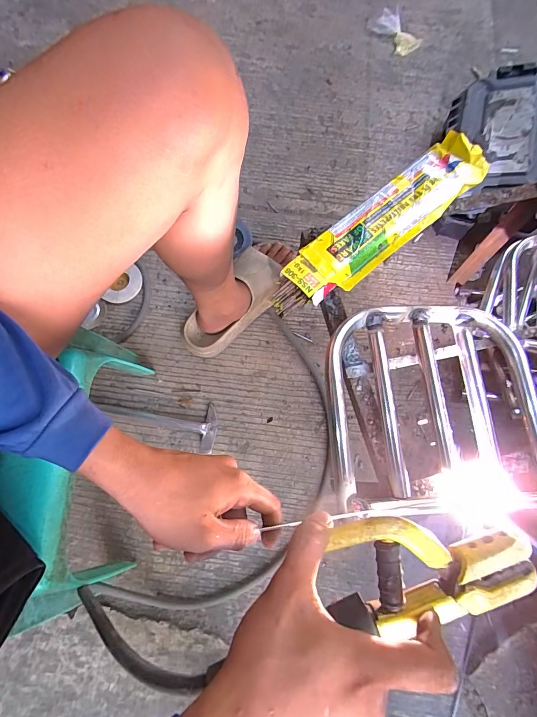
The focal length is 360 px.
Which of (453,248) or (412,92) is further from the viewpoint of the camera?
(412,92)

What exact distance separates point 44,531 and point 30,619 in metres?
0.14

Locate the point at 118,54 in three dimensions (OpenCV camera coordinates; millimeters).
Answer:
(-90, -184, 218)

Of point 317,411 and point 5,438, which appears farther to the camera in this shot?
point 317,411

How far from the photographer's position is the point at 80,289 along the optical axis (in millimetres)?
314

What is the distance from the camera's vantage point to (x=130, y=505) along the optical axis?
10.11 inches

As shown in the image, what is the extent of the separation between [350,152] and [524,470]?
812 millimetres

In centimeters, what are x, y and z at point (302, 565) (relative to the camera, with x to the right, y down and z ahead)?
(2.2, 13.7, 23.9)

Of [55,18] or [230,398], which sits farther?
[55,18]

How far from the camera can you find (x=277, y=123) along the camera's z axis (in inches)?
36.54

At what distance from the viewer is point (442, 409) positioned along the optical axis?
0.45 meters

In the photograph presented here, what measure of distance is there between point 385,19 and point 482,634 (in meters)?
1.46

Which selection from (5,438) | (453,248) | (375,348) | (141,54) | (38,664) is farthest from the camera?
(453,248)

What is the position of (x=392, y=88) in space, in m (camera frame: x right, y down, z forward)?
(0.338, -0.733, 0.980)

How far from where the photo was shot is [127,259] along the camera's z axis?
31.6 centimetres

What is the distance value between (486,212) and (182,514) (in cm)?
81.9

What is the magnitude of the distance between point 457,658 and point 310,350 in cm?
57.8

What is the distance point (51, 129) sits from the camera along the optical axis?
233 mm

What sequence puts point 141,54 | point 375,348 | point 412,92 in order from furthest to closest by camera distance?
point 412,92
point 375,348
point 141,54

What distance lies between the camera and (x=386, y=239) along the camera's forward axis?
0.47m

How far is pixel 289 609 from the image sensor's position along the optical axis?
0.23 meters

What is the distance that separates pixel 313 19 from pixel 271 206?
65.8 centimetres

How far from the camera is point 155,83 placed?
22.3 centimetres
